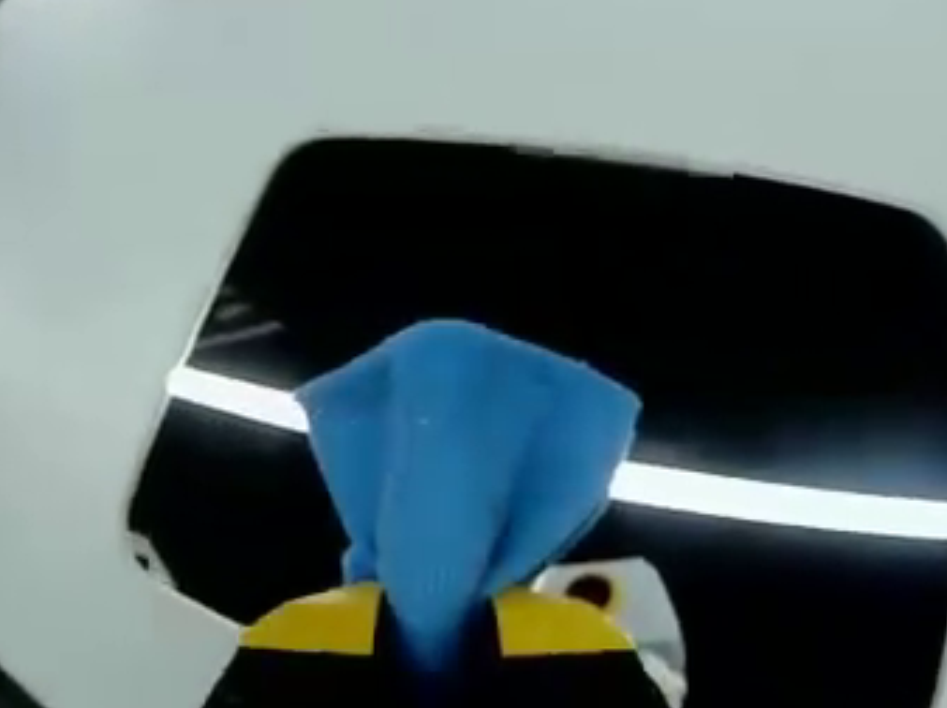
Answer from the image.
**Question:** is the soft blue cleaning cloth thinner than 14 cm across
**Answer:** Yes

